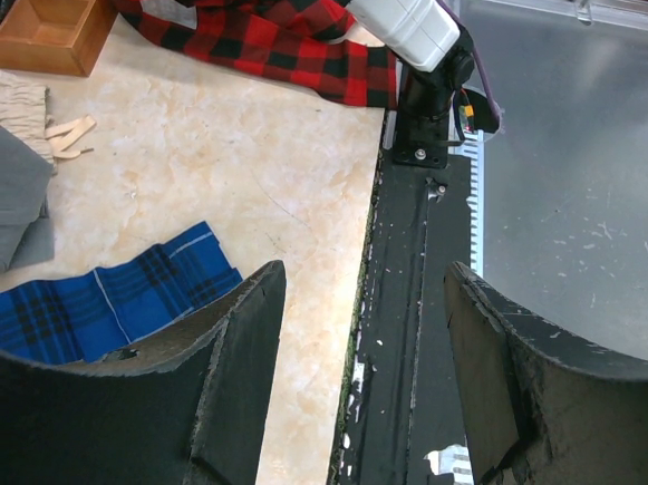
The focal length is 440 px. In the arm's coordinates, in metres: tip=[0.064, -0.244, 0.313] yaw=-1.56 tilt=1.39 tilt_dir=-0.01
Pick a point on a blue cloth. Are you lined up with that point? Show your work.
Blue cloth: pixel (78, 318)
Where the gripper would land if it went straight down: (342, 396)
Error right in the image: about -0.253 m
Error up in the image: about 0.062 m
Image right, in the arm's axes = (cos(yaw), sin(yaw)) = (cos(-1.56), sin(-1.56)) = (0.011, -1.000)
Image up, in the arm's axes = (-sin(yaw), cos(yaw)) = (1.000, 0.011)
Move = error right * image right + error up * image up = -0.253 * (0.011, -1.000) + 0.062 * (1.000, 0.011) = (0.059, 0.254) m
Goal = tip + move = (0.064, -0.244) + (0.059, 0.254) = (0.123, 0.010) m
Length of the move = sqrt(0.059^2 + 0.254^2) = 0.261 m
Lined up (within 0.02 m)? 0.261 >= 0.02, so no
